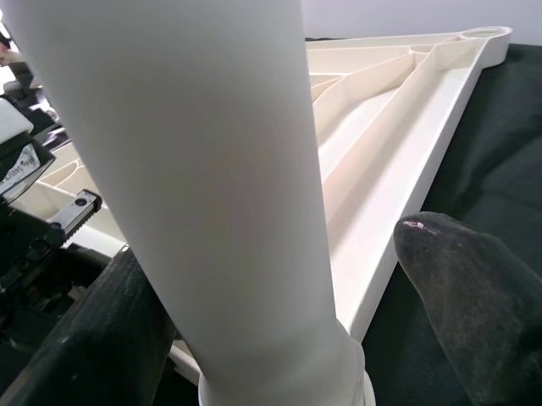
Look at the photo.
Q1. Order the spot at 169,277 and the spot at 504,232 by distance to the camera: which is closest?
A1. spot at 169,277

Q2. For this image, determine the depth of the spot at 59,30. (Unit: metres)
A2. 0.042

Q3. So how far is the spot at 169,277 from the spot at 427,162, in metres?
A3. 0.203

Q4. Measure how far the spot at 280,240 and the spot at 113,334 are from each other. (Unit: metres)
A4. 0.032

